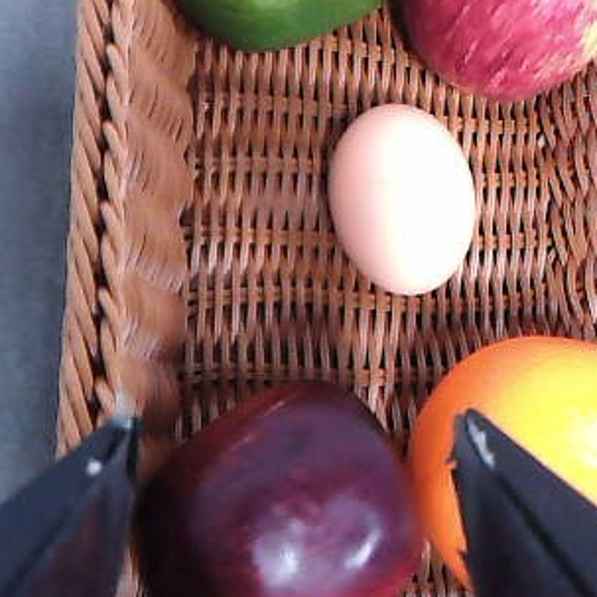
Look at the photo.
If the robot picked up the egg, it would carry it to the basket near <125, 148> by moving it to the left in the frame.
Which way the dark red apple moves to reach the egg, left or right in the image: right.
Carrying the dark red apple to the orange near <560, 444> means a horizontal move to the right in the frame.
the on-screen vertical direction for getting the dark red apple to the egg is up
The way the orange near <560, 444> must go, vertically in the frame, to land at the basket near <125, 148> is up.
